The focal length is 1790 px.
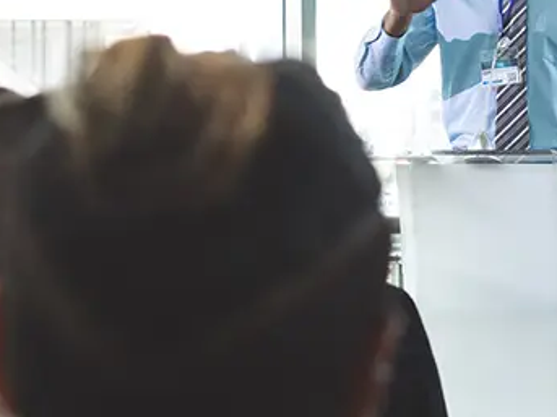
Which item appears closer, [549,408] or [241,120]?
[241,120]

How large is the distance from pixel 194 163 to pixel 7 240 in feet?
0.30

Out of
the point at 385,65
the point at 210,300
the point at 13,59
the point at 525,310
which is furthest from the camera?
the point at 13,59

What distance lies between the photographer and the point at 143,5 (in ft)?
27.8

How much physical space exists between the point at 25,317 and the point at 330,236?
119 mm

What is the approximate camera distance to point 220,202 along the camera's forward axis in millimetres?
639

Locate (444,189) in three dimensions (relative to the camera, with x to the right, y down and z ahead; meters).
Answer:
(0.42, -0.05, 4.57)

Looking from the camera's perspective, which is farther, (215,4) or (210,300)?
(215,4)

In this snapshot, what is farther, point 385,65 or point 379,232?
point 385,65

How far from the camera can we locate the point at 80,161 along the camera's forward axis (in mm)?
649

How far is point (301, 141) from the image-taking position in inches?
26.5

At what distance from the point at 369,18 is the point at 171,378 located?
786 cm

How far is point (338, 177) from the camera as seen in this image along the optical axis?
2.26ft

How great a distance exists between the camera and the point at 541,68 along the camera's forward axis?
19.3 ft

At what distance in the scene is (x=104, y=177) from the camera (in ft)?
2.11

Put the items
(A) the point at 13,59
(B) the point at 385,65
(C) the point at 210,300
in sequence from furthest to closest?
1. (A) the point at 13,59
2. (B) the point at 385,65
3. (C) the point at 210,300

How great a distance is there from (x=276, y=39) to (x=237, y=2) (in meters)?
0.39

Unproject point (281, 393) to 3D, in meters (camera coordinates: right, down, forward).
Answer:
(0.00, 0.07, 0.66)

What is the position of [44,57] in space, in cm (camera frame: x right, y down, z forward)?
(-110, -71, 841)

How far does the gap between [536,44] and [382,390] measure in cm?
522

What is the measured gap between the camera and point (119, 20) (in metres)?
8.46

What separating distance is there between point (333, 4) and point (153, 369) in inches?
309

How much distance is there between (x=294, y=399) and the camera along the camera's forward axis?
66cm
